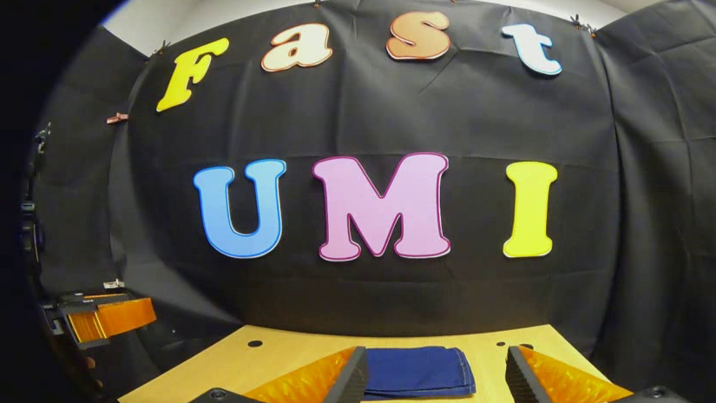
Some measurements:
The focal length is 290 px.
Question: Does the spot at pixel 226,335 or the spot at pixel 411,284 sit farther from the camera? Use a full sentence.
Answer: Of the spot at pixel 226,335 and the spot at pixel 411,284, the camera is farther from the spot at pixel 226,335.

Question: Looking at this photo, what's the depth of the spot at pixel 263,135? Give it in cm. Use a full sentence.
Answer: Along the camera's viewing axis, the spot at pixel 263,135 is 85.7 centimeters out.

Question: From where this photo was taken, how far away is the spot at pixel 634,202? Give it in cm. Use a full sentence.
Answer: The distance between the lens and the spot at pixel 634,202 is 57.2 centimeters.

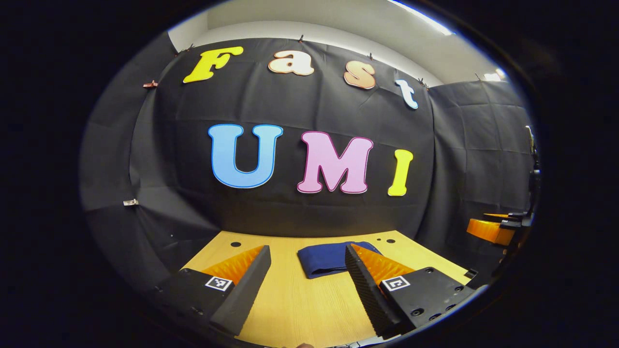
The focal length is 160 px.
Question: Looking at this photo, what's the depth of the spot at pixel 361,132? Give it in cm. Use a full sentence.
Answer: Along the camera's viewing axis, the spot at pixel 361,132 is 81.0 centimeters out.

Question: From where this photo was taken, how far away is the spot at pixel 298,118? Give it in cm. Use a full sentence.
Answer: The distance between the lens and the spot at pixel 298,118 is 74.9 centimeters.

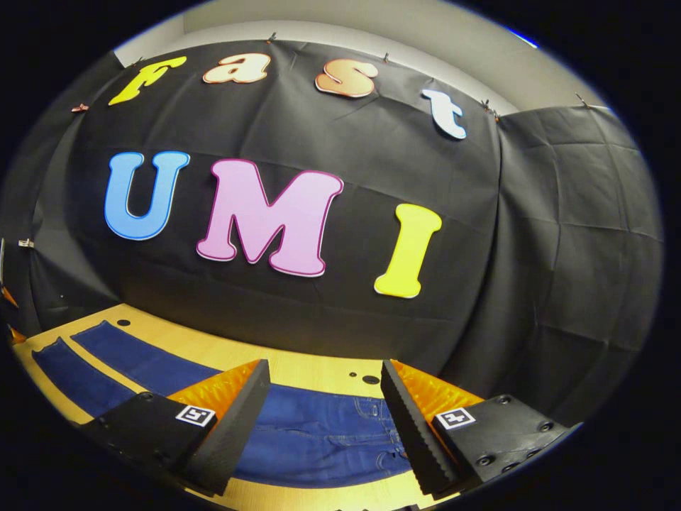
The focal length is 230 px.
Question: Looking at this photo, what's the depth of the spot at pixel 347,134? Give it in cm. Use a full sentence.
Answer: Along the camera's viewing axis, the spot at pixel 347,134 is 51.9 centimeters out.

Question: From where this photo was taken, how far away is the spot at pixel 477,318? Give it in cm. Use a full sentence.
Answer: The distance between the lens and the spot at pixel 477,318 is 71.2 centimeters.

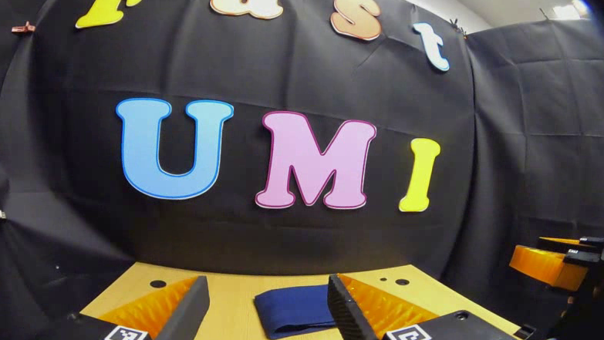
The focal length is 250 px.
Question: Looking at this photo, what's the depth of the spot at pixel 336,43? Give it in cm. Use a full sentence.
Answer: Along the camera's viewing axis, the spot at pixel 336,43 is 80.9 centimeters out.

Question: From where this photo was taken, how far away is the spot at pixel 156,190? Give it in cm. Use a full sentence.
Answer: The distance between the lens and the spot at pixel 156,190 is 69.1 centimeters.

